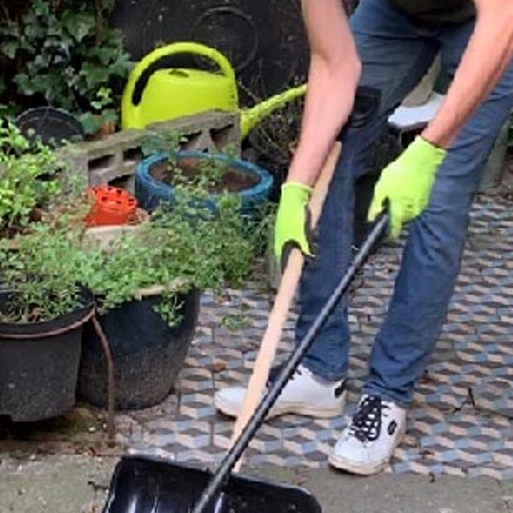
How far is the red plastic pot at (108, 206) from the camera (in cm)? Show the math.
Endpoints: (90, 206), (137, 206)
Real span ≈ 15.3 cm
Apparent span = 137 − 90 = 47 px
Focal length ≈ 1250 px
Distance = focal length × real span / apparent span = 1250 × 15.3 / 47 = 406.9 cm
